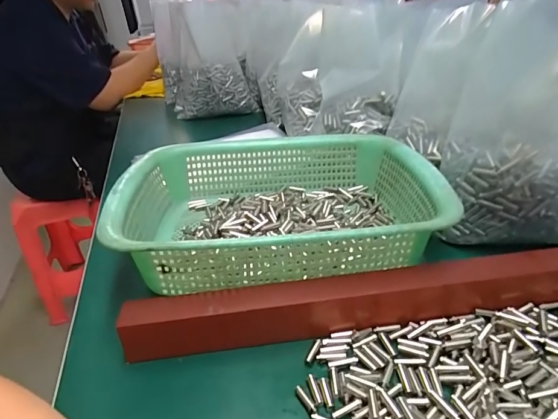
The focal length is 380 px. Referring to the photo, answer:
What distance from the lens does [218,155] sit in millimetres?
462

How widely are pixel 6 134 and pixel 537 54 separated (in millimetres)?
1233

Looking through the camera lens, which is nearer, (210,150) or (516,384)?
(516,384)

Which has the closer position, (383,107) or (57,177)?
(383,107)

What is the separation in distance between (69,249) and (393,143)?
1.625 metres

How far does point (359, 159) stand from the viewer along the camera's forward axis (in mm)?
469

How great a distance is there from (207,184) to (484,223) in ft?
1.008

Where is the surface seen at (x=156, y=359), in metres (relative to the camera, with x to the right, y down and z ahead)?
(-0.092, 0.113, 0.286)

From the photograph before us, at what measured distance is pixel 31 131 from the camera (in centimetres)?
108.3

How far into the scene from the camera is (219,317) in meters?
0.273

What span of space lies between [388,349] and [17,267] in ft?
5.104

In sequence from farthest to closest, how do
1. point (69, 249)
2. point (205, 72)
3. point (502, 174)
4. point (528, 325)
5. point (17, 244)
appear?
1. point (69, 249)
2. point (17, 244)
3. point (205, 72)
4. point (502, 174)
5. point (528, 325)

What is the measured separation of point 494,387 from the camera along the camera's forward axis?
0.233 m

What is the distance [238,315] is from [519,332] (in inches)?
7.93

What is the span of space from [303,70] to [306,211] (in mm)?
313

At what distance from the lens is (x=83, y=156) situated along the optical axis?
3.709 feet

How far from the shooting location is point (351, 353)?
0.896 feet

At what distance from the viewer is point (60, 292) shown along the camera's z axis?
145.7cm

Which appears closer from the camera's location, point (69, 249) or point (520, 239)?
point (520, 239)

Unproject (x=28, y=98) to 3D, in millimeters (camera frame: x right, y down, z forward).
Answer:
(-696, -308, 1059)

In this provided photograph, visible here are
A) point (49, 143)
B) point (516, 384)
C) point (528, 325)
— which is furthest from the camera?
point (49, 143)

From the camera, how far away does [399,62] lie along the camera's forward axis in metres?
0.486

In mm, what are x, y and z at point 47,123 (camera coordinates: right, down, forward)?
(-661, -246, 1090)
